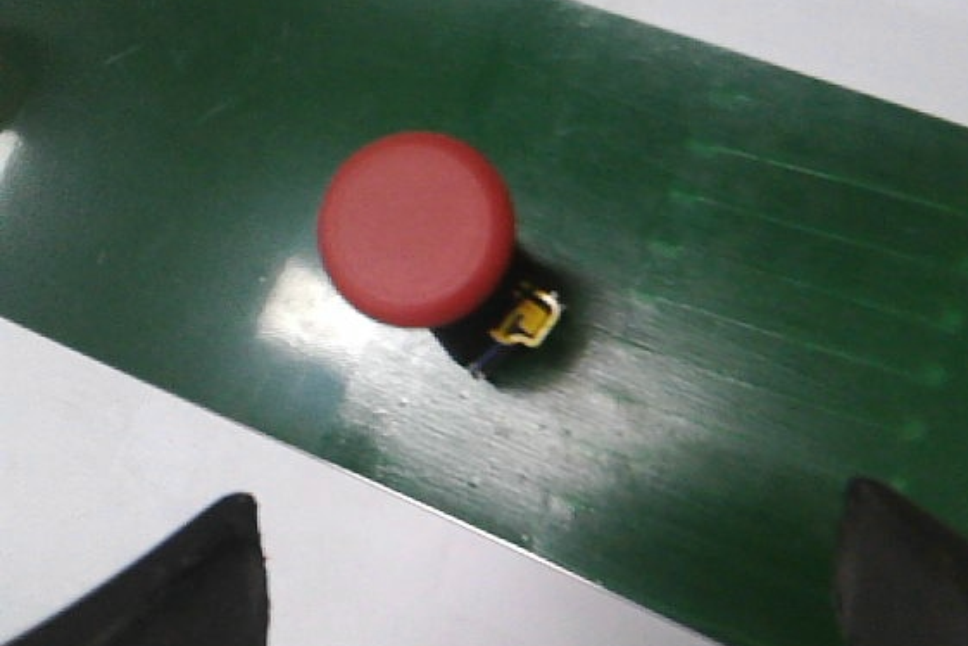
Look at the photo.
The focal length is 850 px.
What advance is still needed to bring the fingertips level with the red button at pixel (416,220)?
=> 56 millimeters
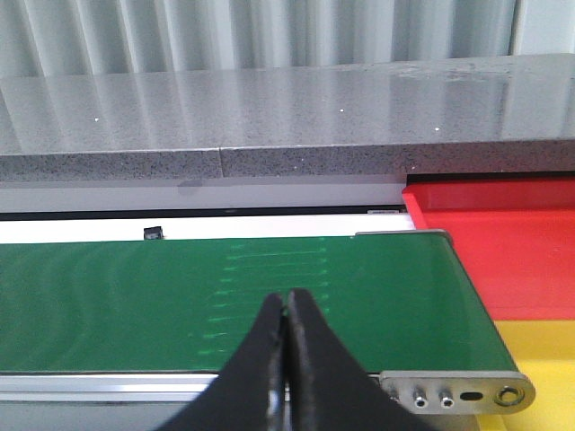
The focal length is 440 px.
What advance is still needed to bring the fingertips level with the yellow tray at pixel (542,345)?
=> 173 millimeters
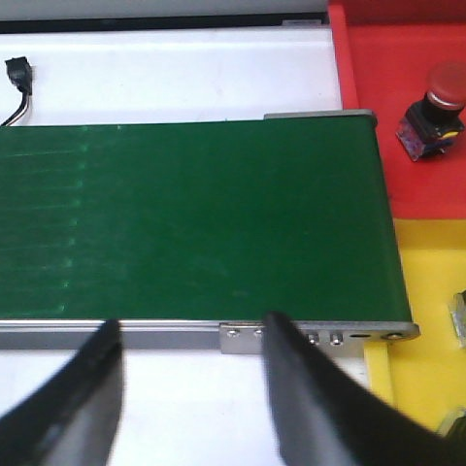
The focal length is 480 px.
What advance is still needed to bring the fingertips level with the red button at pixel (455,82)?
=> 250 millimeters
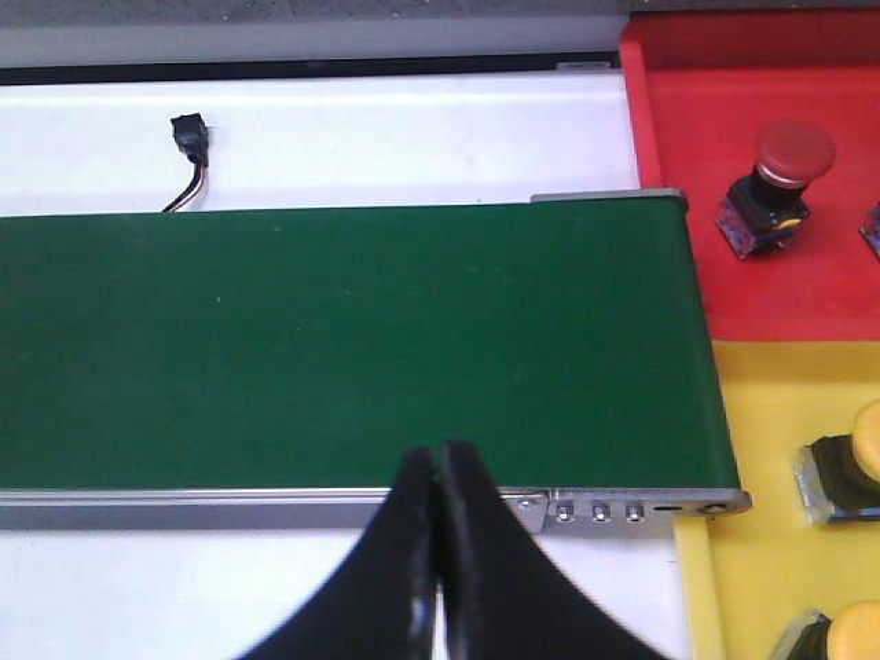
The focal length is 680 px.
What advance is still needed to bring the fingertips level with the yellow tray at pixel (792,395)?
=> 224 millimeters
